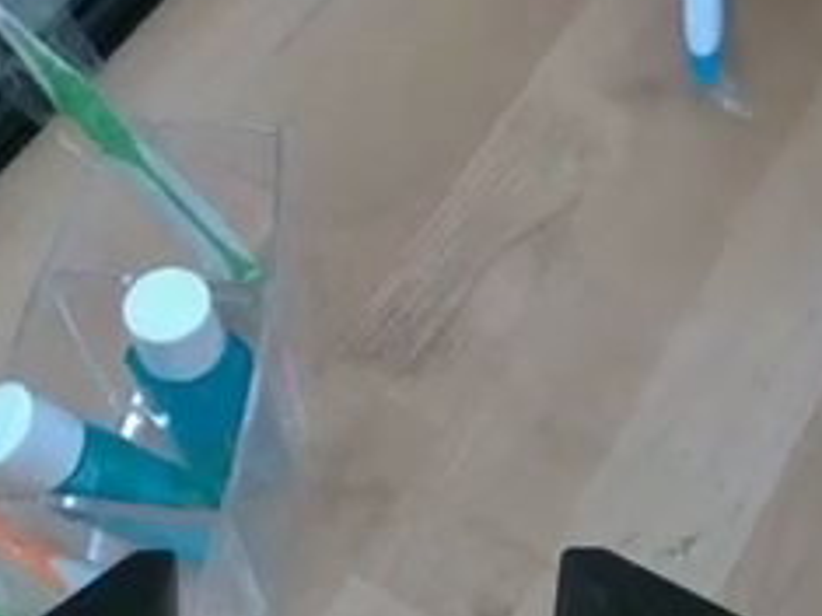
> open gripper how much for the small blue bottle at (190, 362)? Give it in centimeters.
2.9 centimeters
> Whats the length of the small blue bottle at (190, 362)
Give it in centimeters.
4.8 centimeters
